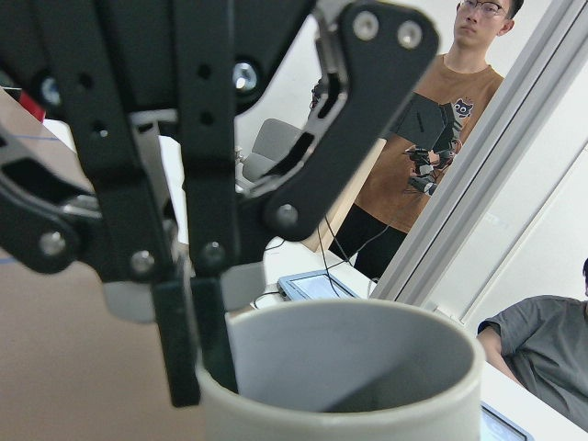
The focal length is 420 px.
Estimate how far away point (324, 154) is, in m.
0.107
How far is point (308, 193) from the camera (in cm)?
11.1
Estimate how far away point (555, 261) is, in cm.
213.5
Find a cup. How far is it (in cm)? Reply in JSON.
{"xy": [374, 369], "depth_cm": 16.7}
